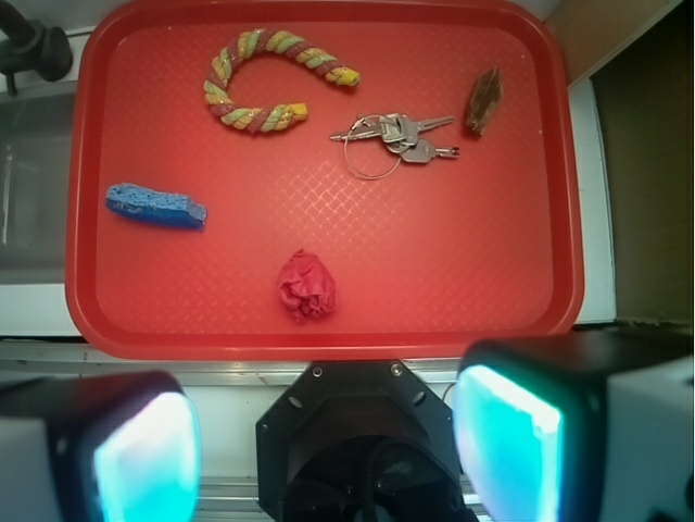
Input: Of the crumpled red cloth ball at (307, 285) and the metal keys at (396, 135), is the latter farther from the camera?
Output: yes
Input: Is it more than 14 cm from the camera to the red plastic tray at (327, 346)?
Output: yes
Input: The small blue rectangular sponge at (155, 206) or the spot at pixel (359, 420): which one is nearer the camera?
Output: the spot at pixel (359, 420)
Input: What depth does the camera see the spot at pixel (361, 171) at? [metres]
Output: around 0.287 m
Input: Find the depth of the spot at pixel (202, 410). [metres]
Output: around 0.276 m
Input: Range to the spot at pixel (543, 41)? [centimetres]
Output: around 29.1 cm
